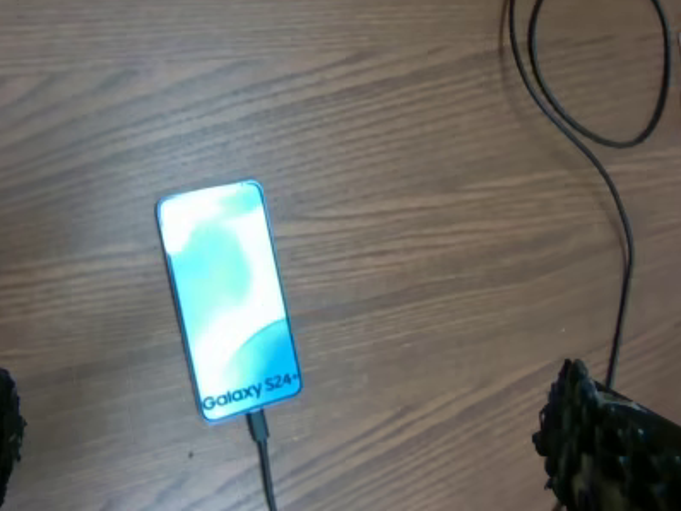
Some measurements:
grip width for the phone at 213,219:
0.073 m.
the phone at 213,219 tip-to-tip length:
0.159 m.
distance from camera to the phone at 213,219:
0.389 m.
